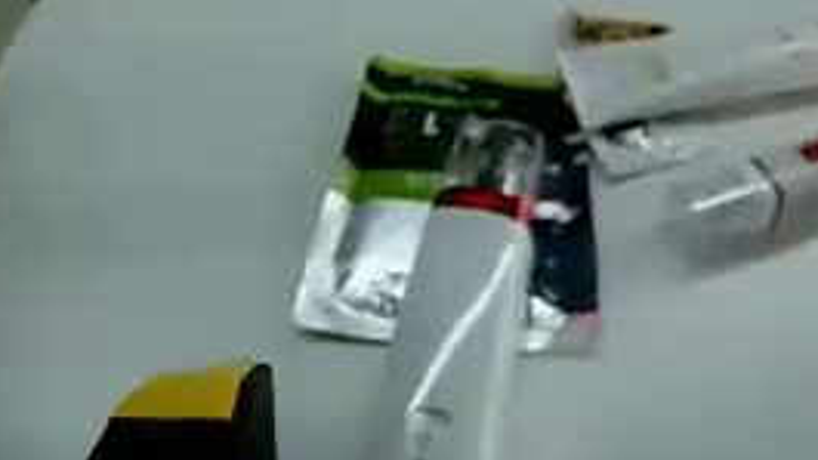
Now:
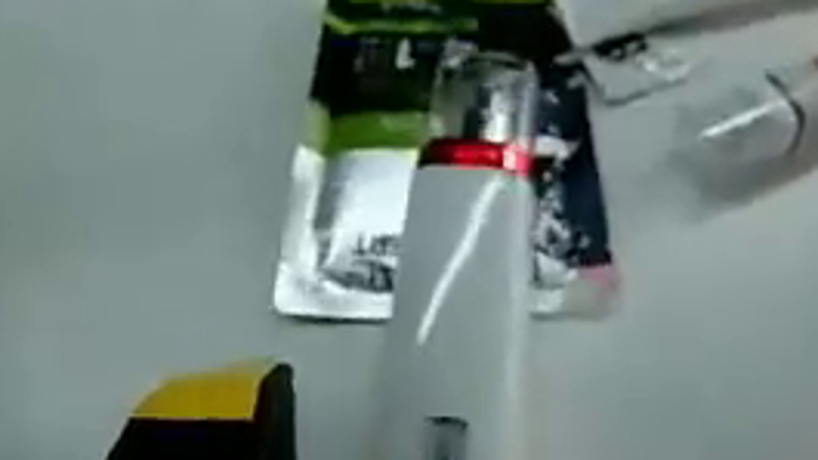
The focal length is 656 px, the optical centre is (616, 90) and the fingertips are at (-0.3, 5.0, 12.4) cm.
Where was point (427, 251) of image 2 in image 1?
[432, 282]
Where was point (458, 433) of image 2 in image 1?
[445, 433]
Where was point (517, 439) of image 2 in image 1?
[499, 459]
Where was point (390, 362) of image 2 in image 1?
[389, 380]
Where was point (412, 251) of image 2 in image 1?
[418, 283]
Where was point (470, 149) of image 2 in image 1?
[480, 196]
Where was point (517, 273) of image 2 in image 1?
[509, 311]
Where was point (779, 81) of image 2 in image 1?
[762, 164]
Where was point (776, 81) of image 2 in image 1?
[760, 164]
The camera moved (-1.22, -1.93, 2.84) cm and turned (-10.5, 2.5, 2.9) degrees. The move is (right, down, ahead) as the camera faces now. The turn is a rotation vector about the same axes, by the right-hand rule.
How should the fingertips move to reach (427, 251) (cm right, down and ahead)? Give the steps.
In image 1: (432, 282)
Lens distortion: small
Without the rotation = (432, 282) rotated by (10.5, -2.5, -2.9) degrees = (415, 168)
Parallax in y = 168 - 251 = -83 px
Pixels from centre = 168 - 90 = 78 px
Depth = (focal length * move down - pixels from centre * move ahead) / parallax = (656 * (-1.93) - 78 * 2.84) / (-83) = (-1266.08 - 221.52) / (-83) = -1487.6 / (-83) = 17.9 cm
Right of the camera ≈ -5.5 cm
Down from the camera ≈ 4.7 cm
Offset = (right, down, depth) - fingertips = (-5.5, 4.7, 17.9) - (-0.3, 5.0, 12.4) = (-5.2, -0.3, 5.5) cm
If I closed now, would that point be between the fingertips? no
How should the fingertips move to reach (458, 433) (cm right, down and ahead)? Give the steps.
In image 1: (445, 433)
Lens distortion: significant, but it mostly cancels in the depth
Without the rotation = (445, 433) rotated by (10.5, -2.5, -2.9) degrees = (442, 303)
Parallax in y = 303 - 433 = -130 px
Pixels from centre = 303 - 90 = 213 px
Depth = (focal length * move down - pixels from centre * move ahead) / parallax = (656 * (-1.93) - 213 * 2.84) / (-130) = (-1266.08 - 604.92) / (-130) = -1871 / (-130) = 14.4 cm
Right of the camera ≈ -4.0 cm
Down from the camera ≈ 8.5 cm
Offset = (right, down, depth) - fingertips = (-4.0, 8.5, 14.4) - (-0.3, 5.0, 12.4) = (-3.7, 3.5, 2.0) cm
If I closed now, would that point be between the fingertips? no
